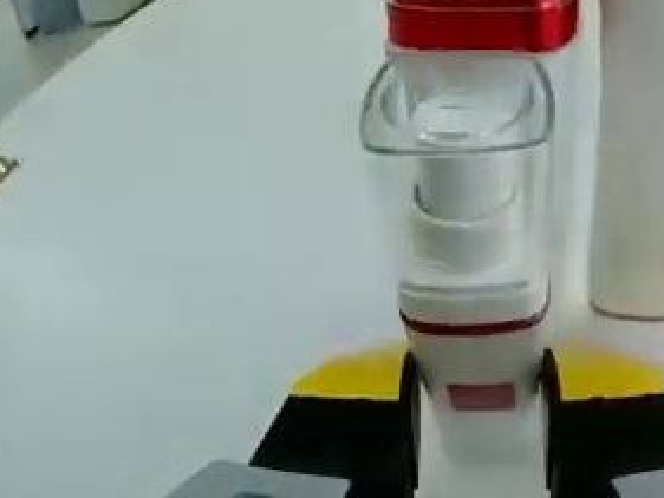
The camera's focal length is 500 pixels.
What's the distance from my viewpoint to the spot at (x=126, y=79) (millimeters)?
Around 422 mm.

depth from camera for the spot at (x=535, y=265)
Give it in millimeters.
Maybe 86 mm.

Measure the straight-line distance from the spot at (x=346, y=362) to the spot at (x=376, y=43). Give it in millimeters.
That's roughly 304 mm.

distance from camera to the spot at (x=606, y=215) (millimeters)?
About 106 mm from the camera.

The spot at (x=346, y=362) — depth (millimeters)?
104 mm from the camera.

distance camera the spot at (x=376, y=43)
Give it in millimeters.
Roughly 350 mm.

Report the depth value at the spot at (x=282, y=329). Give it in millimeters.
Approximately 198 mm.

